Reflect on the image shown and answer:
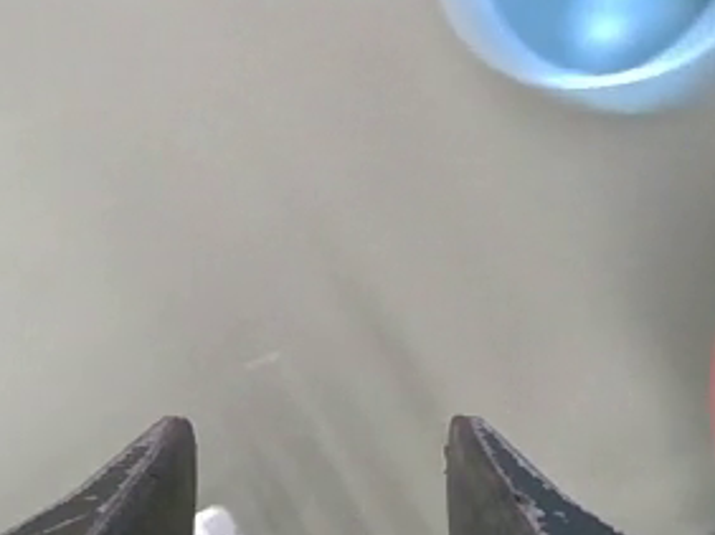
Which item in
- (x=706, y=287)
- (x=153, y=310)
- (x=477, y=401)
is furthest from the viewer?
(x=153, y=310)

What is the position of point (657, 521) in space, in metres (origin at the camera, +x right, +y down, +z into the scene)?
(0.104, 0.088, 0.343)

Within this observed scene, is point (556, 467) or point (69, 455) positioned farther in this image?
point (69, 455)

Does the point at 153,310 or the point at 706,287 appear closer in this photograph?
the point at 706,287

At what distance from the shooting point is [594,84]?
0.258 m

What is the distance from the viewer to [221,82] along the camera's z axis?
418 mm

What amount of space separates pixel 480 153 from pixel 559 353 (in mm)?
80

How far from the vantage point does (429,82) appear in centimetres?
38.3

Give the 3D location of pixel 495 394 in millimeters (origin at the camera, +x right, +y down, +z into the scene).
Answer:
(51, 47, 367)

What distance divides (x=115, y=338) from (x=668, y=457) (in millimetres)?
234

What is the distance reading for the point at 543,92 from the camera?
0.366 m

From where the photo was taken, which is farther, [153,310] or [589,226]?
[153,310]

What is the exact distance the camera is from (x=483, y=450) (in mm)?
123

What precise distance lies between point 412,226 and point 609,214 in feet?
0.243

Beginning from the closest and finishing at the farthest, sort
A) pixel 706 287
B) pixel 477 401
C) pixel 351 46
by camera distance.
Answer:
pixel 706 287, pixel 477 401, pixel 351 46

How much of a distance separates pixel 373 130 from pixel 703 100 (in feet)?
0.400

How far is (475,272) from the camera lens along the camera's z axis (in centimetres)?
37.3

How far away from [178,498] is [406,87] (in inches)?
11.01

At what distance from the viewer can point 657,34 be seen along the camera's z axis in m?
0.350

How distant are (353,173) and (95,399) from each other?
154 mm

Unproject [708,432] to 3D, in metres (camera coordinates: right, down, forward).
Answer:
(0.120, 0.056, 0.338)

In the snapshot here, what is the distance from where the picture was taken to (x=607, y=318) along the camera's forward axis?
1.160 ft

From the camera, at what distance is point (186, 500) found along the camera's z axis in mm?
137
